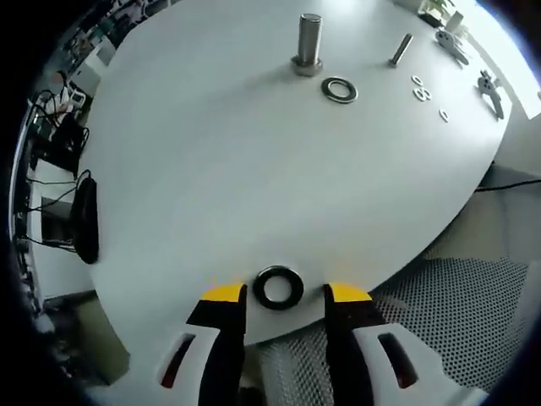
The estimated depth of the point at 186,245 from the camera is 125 mm.
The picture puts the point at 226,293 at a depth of 90 mm.
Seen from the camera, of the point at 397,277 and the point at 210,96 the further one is the point at 210,96.
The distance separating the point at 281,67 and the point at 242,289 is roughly 202 mm.
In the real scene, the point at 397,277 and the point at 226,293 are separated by 133 mm, point to point.
